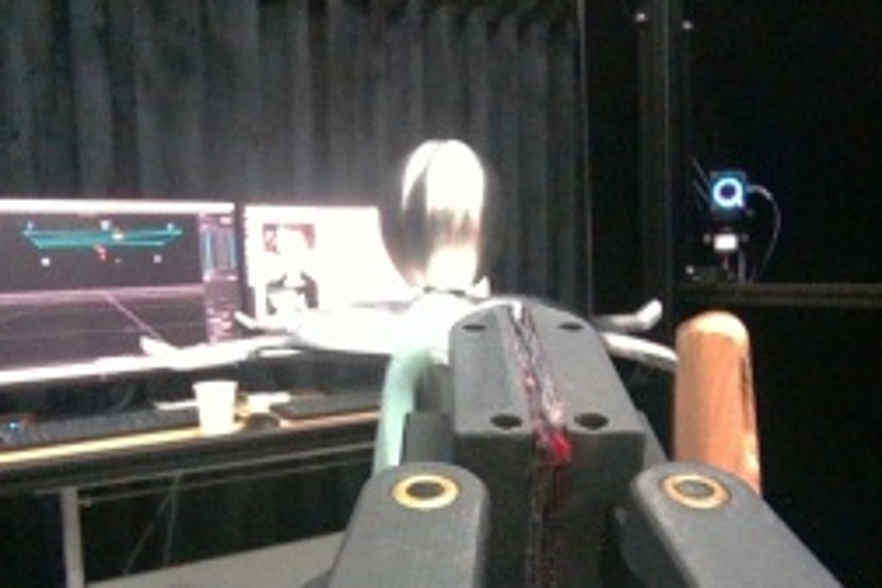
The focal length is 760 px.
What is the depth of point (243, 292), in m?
1.662
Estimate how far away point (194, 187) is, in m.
2.004
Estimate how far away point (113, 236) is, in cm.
151.6
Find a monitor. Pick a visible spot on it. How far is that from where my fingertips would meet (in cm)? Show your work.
Where the fingertips would meet: pixel (512, 361), depth ≈ 11.2 cm
Monitor: pixel (71, 278), depth ≈ 147.7 cm
Forward = object depth − fingertip depth = 147.7 − 11.2 = 136.5 cm
Right of the fingertips ≈ -73.8 cm
Down from the fingertips ≈ -13.9 cm
Distance = √(forward² + right² + down²) = √(136.5² + (-73.8)² + (-13.9)²) = 155.8 cm
